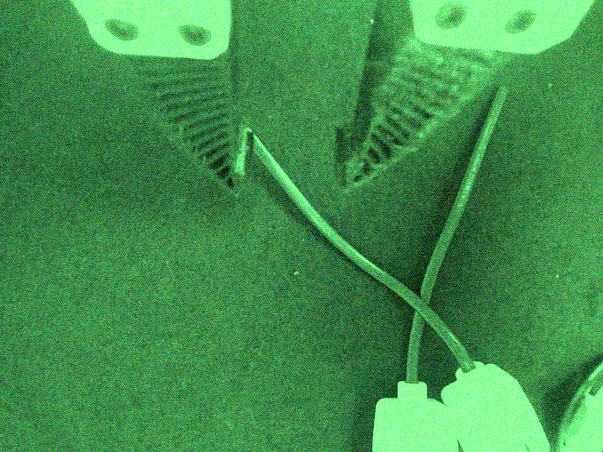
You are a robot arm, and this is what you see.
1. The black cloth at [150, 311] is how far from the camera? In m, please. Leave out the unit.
0.168
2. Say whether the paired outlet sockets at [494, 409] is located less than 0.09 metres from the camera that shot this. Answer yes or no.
no
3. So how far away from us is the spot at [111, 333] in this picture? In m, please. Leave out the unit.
0.166
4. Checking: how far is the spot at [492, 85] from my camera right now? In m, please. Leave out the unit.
0.180
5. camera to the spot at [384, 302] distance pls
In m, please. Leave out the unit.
0.178
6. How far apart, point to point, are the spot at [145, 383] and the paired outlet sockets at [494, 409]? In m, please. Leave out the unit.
0.136
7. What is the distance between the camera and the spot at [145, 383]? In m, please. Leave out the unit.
0.169
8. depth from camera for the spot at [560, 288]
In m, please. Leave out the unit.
0.186
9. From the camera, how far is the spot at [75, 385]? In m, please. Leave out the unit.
0.166
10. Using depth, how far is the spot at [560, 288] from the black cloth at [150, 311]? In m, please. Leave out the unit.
0.172
